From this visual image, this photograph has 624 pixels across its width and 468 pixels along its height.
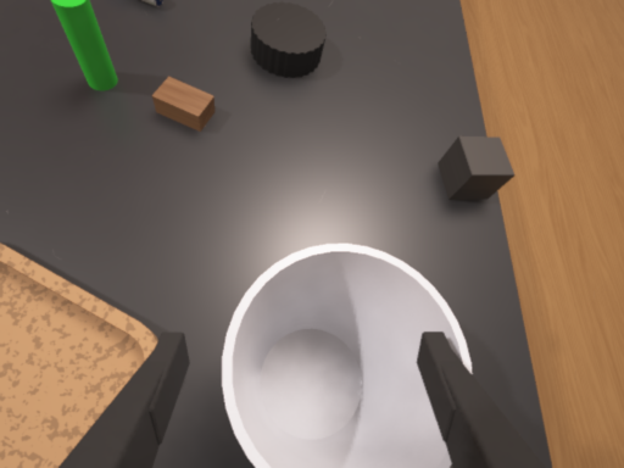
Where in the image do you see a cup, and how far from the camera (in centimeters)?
(335, 363), 20.6 centimeters

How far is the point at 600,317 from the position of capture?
99.6 cm

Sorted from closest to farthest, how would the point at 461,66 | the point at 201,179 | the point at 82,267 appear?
the point at 82,267, the point at 201,179, the point at 461,66

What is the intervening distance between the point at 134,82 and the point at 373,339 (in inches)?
9.41

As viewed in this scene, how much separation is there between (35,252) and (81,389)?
80mm

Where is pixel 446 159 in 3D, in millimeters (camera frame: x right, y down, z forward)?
(97, -54, 273)

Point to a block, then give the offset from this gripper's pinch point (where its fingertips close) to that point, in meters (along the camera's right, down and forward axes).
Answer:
[184,104], offset (-0.081, -0.127, 0.114)

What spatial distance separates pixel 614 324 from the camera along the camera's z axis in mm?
995

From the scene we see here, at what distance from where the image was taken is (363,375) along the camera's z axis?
202 millimetres

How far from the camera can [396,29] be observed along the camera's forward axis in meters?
0.348

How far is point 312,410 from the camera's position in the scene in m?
0.194

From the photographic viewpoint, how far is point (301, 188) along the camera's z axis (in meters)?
0.255

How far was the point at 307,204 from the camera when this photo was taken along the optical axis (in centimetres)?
25.1

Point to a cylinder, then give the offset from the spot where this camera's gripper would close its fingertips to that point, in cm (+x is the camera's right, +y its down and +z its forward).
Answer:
(87,42), offset (-13.3, -15.7, 9.2)

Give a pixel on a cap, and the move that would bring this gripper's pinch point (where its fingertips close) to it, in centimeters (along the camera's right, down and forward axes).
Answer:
(287, 39), offset (-1.6, -18.6, 14.6)

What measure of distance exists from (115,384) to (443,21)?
401mm

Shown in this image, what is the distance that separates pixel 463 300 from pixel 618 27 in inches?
82.78

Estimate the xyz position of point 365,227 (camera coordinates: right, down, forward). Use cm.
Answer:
(3.5, -0.4, 25.1)

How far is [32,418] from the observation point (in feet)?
0.567

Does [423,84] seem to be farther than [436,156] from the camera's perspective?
Yes

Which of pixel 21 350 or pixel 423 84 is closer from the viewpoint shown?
pixel 21 350
